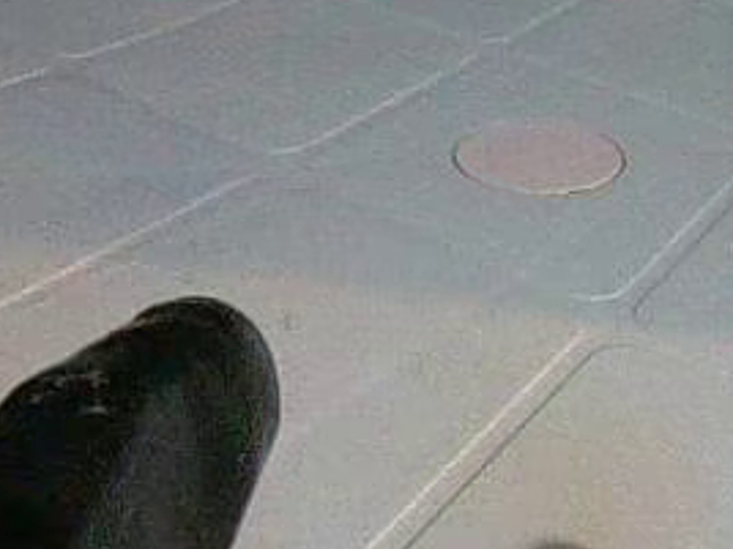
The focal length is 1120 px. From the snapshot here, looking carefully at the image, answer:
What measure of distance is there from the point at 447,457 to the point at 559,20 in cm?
25.7

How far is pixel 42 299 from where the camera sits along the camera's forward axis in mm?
254

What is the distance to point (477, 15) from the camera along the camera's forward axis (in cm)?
42.3

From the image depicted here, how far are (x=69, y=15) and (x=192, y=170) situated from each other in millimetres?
155

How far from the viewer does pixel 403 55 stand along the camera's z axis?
385 millimetres

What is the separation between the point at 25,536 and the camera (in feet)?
0.225

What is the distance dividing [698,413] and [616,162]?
11.5 cm

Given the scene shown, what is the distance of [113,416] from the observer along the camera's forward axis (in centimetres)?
8.0

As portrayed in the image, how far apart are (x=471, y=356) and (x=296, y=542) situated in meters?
0.060

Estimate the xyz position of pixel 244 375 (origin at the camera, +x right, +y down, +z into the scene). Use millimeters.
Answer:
(-10, 9, 101)

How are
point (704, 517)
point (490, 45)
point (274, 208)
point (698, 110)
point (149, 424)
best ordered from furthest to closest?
1. point (490, 45)
2. point (698, 110)
3. point (274, 208)
4. point (704, 517)
5. point (149, 424)

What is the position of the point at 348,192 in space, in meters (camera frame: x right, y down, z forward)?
(-0.004, -0.021, 0.295)

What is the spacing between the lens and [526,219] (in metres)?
0.277

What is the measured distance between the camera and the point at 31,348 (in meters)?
0.238

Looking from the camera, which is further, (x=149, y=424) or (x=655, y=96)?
(x=655, y=96)

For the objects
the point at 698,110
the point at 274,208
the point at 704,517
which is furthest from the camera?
the point at 698,110

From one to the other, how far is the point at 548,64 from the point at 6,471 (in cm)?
32.5

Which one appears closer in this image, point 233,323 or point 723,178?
point 233,323

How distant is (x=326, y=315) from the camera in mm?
243

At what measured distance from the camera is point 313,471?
19.9 centimetres

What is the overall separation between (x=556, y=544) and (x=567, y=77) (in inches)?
8.55

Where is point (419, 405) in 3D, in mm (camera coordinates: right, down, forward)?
(11, 25, 214)

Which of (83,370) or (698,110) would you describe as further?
(698,110)
